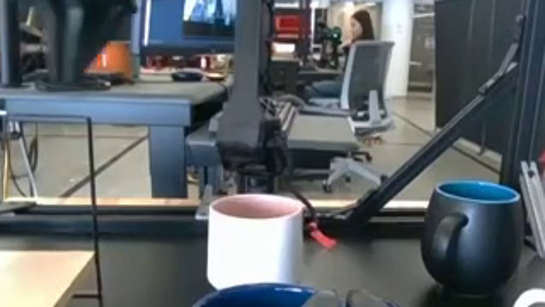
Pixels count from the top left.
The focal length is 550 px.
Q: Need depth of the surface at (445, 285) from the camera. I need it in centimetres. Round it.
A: Around 57 cm.
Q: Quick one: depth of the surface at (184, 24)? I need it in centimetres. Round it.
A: Around 112 cm.
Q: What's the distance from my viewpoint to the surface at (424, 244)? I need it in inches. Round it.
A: Around 23 in.
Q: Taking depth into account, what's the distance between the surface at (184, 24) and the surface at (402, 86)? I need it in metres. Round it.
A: Around 3.90 m.
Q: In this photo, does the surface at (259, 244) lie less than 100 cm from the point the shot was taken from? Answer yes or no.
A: Yes.
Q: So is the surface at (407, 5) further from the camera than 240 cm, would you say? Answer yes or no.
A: Yes.
